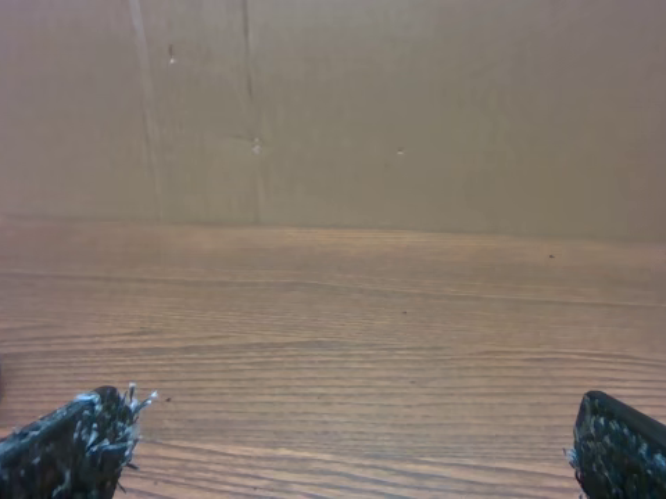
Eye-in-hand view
**Please tell me the depth of the spot at pixel (527, 291) as seen from the camera.
Options: 469 mm | 1347 mm | 795 mm**
469 mm

**Check which of the spot at pixel (494, 455) and the spot at pixel (407, 27) is farther from the camera.
Options: the spot at pixel (494, 455) | the spot at pixel (407, 27)**
the spot at pixel (407, 27)

**Estimate the depth separation of the spot at pixel (133, 168) relative to the spot at pixel (447, 402).
Options: 561 mm | 163 mm | 302 mm**
302 mm

**Say the depth of the spot at pixel (226, 398).
Options: 161 mm | 347 mm**
347 mm

**What depth does the camera see the spot at pixel (433, 410) at?
Options: 328 mm | 714 mm | 223 mm | 484 mm**
328 mm

**How far is the spot at pixel (447, 402) from the spot at pixel (226, 398)?
Options: 84 mm | 167 mm**
167 mm

**What's the spatial distance between the spot at pixel (407, 27) and the spot at pixel (494, 455)?
Options: 457 mm | 987 mm**
457 mm

